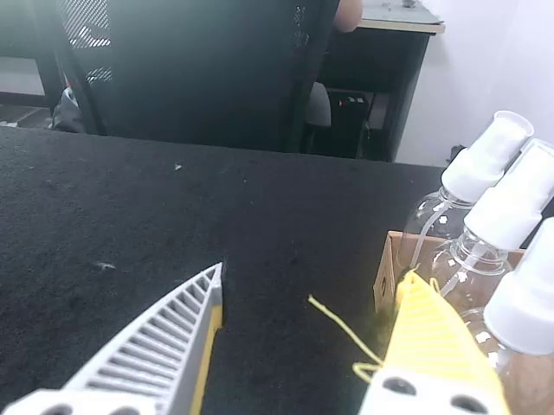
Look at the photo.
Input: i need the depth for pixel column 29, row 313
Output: 27.6cm from the camera.
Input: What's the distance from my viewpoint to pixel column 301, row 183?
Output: Approximately 43.2cm.
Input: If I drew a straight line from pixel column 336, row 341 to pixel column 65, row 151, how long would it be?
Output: Somewhere around 36.6cm.
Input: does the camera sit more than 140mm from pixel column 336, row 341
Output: yes
